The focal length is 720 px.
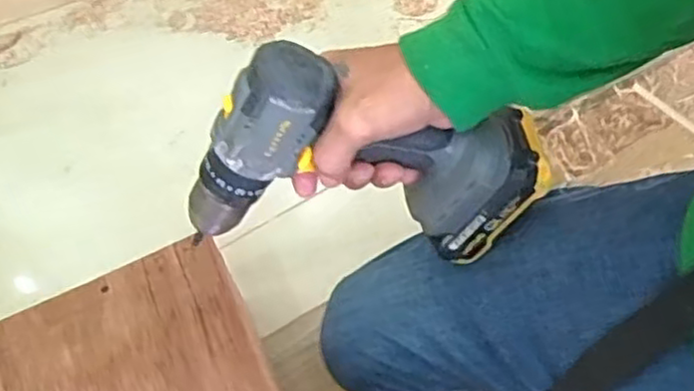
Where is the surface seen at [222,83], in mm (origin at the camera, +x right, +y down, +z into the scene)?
(-159, -144, 916)

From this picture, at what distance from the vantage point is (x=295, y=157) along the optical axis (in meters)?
0.469

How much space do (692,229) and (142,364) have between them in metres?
0.409

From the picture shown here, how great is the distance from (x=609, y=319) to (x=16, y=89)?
79.8 cm

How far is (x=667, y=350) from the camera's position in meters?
0.434

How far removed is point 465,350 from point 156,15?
67.3cm

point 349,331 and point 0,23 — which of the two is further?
point 0,23

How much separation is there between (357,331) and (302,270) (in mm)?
172

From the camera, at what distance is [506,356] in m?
0.512

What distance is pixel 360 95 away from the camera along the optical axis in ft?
1.420

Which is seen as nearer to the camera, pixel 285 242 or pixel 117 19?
pixel 285 242

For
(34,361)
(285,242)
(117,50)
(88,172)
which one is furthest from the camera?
(117,50)

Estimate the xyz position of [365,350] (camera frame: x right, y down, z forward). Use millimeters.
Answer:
(15, 130, 600)

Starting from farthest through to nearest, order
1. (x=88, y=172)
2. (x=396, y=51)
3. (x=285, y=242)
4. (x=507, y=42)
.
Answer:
(x=88, y=172)
(x=285, y=242)
(x=396, y=51)
(x=507, y=42)

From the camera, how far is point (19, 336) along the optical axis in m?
0.582

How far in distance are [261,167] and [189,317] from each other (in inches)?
6.55

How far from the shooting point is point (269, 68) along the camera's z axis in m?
0.430

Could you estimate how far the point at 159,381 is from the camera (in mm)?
550

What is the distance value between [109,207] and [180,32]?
27.7cm

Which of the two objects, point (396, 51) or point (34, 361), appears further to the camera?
point (34, 361)

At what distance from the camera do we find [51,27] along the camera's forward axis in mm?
975

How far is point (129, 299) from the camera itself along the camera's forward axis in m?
0.584

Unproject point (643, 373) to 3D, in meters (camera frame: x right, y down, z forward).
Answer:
(0.184, 0.110, 0.443)
